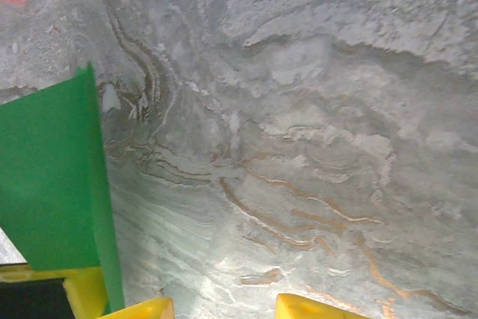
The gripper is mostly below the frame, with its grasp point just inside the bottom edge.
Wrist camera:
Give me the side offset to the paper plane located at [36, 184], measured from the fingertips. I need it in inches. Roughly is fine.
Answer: 4 inches left.
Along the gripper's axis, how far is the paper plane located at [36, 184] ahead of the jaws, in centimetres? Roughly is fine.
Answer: Approx. 8 centimetres.
